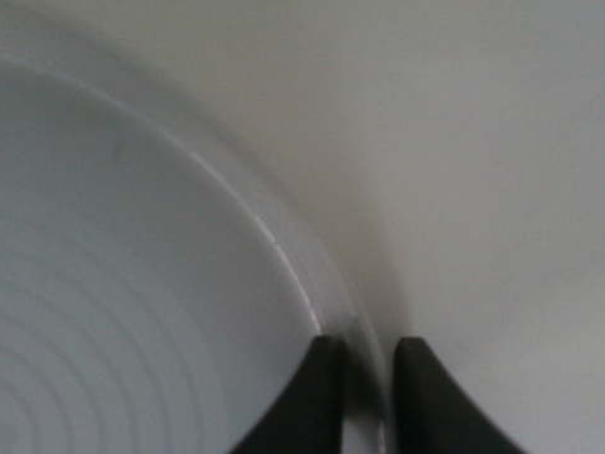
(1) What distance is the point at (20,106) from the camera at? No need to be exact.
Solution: Roughly 11 cm.
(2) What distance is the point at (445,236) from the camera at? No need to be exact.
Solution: Roughly 11 cm.
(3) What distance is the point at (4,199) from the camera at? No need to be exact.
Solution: Roughly 11 cm.
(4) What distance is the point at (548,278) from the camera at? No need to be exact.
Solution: Roughly 11 cm.
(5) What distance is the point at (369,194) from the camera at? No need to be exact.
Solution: Roughly 11 cm.
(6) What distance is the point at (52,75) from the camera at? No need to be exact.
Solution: Roughly 11 cm.
